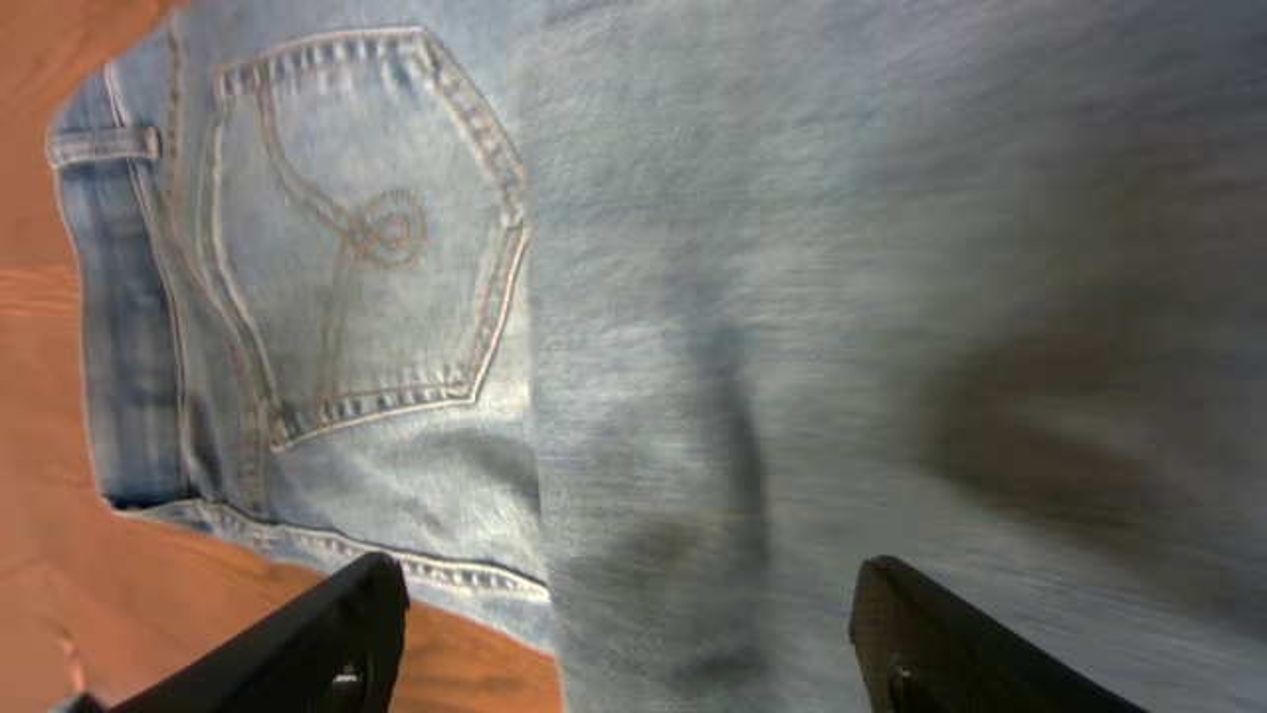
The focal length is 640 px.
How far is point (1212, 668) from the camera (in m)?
0.11
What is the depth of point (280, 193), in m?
0.23
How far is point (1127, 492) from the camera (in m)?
0.11
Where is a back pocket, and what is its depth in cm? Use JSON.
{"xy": [363, 260], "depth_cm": 21.8}
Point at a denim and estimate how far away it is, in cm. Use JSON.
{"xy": [478, 379], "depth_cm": 20.4}
